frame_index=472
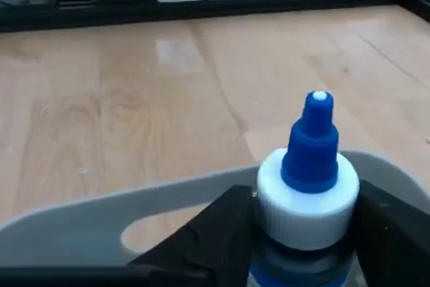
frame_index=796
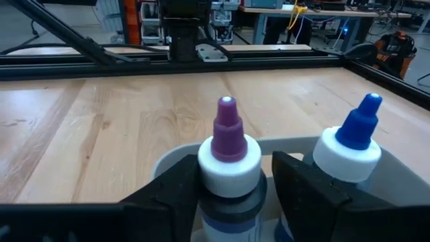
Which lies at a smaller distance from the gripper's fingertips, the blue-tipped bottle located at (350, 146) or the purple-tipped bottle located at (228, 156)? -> the purple-tipped bottle
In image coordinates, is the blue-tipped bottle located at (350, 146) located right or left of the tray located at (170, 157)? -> right
